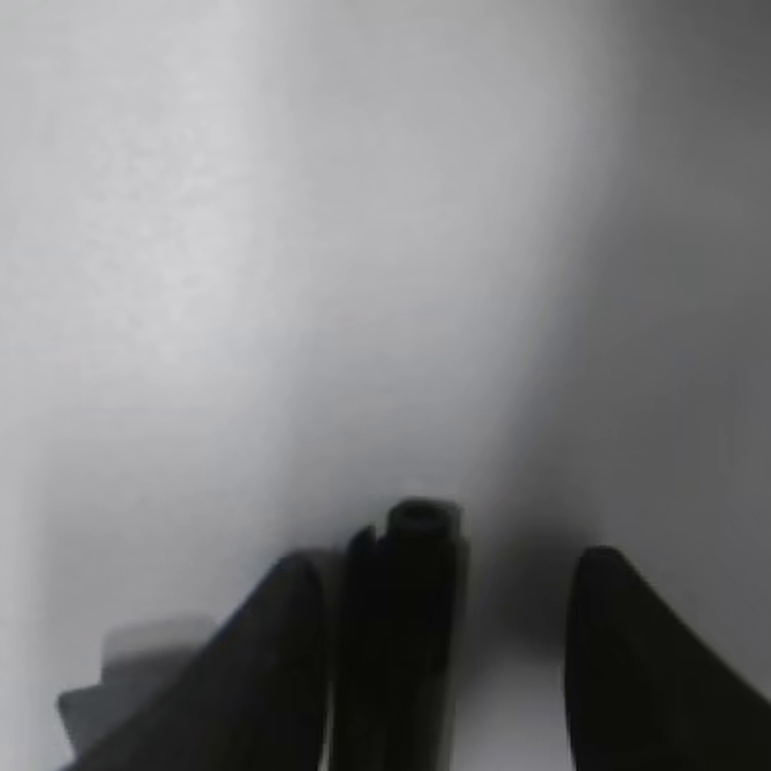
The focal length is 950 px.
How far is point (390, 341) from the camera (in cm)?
11.0
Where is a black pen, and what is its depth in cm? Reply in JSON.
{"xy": [402, 594], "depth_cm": 11.3}
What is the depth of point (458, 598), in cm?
12.2
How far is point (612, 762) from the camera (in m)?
0.099
